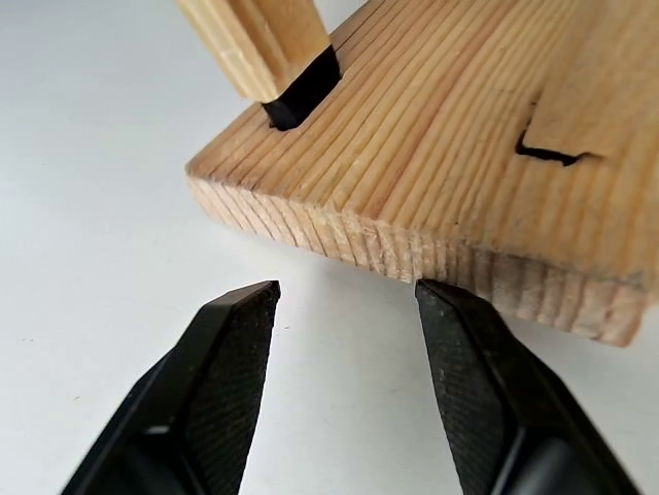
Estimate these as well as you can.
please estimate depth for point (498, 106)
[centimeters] 10.5 centimeters
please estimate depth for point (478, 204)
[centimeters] 8.5 centimeters
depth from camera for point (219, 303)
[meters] 0.072 meters
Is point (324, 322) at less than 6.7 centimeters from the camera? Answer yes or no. no
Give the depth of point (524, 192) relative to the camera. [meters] 0.083 meters
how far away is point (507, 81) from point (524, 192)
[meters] 0.055 meters
